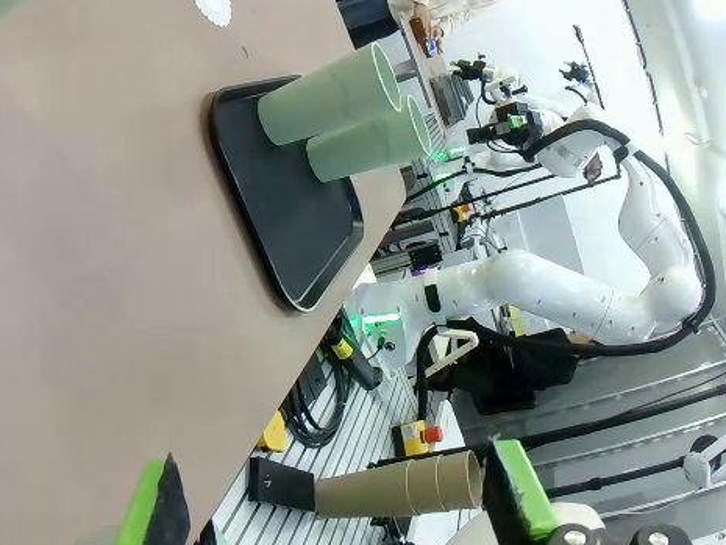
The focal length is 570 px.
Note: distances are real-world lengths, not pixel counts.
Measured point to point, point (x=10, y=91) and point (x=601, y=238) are 361.2 centimeters apart.
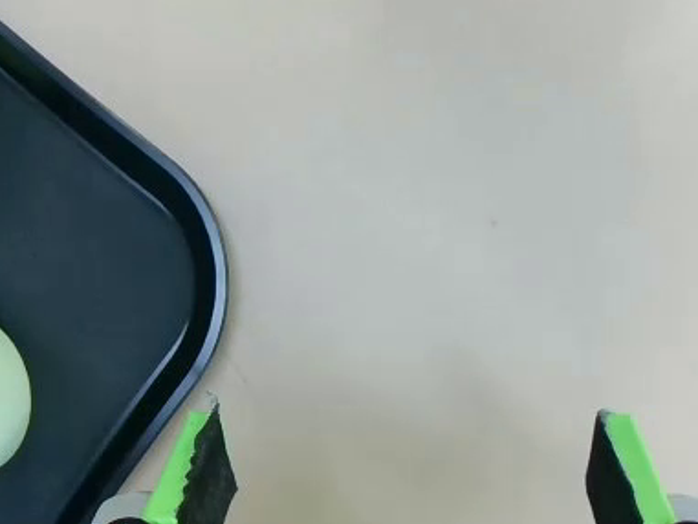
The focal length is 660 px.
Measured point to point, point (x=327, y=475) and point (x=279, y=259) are 8.4 centimeters apart.
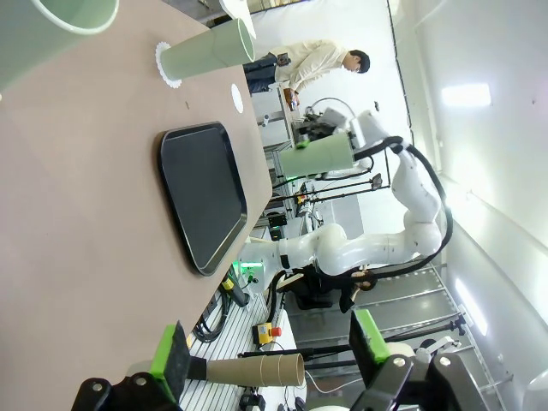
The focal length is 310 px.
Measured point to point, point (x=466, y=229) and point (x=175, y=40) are 366.2 centimeters apart.
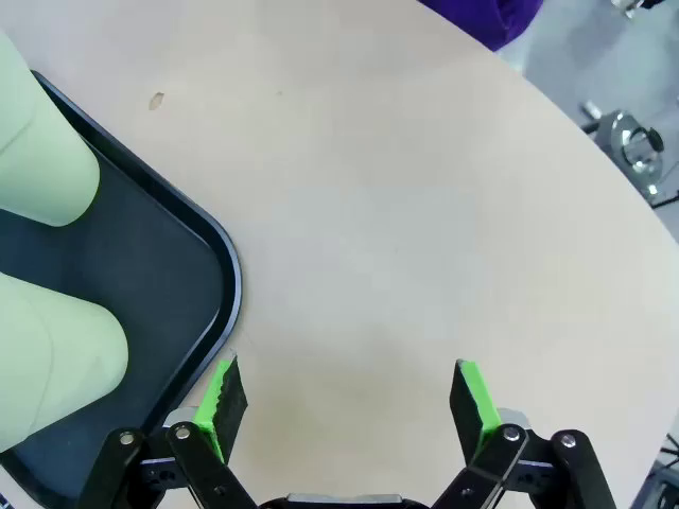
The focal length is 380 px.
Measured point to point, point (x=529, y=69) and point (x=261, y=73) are 163.6 centimeters apart.
